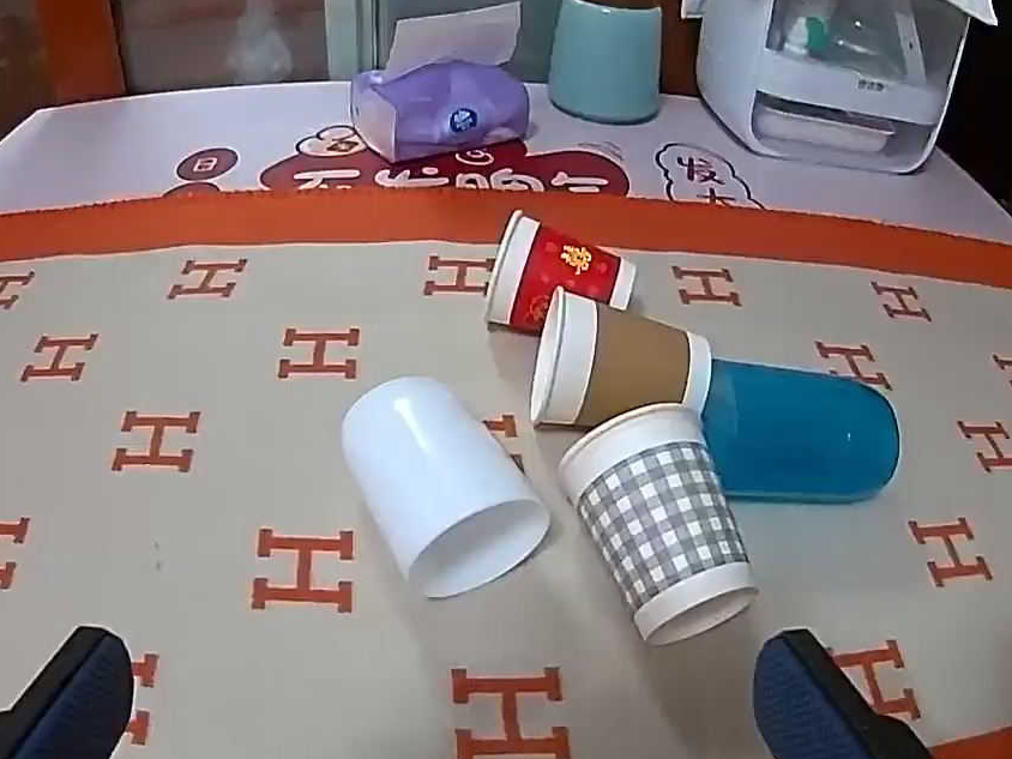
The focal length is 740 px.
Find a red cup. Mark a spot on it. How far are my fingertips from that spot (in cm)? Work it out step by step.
Where the fingertips would meet: at (432, 619), depth ≈ 13.1 cm
Red cup: at (541, 260), depth ≈ 39.8 cm
Ahead = object depth - fingertip depth = 39.8 - 13.1 = 26.7 cm
Right of the fingertips ≈ 6.0 cm
Down from the fingertips ≈ -12.7 cm
Total distance = √(ahead² + right² + down²) = √(26.7² + 6.0² + (-12.7)²) = 30.2 cm
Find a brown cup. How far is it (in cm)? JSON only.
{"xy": [607, 363], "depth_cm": 34.7}
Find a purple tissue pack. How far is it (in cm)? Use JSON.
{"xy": [440, 109], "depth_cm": 58.0}
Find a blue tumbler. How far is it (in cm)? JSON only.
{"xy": [787, 433], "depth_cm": 32.5}
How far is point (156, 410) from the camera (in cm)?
39.6
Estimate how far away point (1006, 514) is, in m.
0.345
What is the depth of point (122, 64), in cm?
74.0
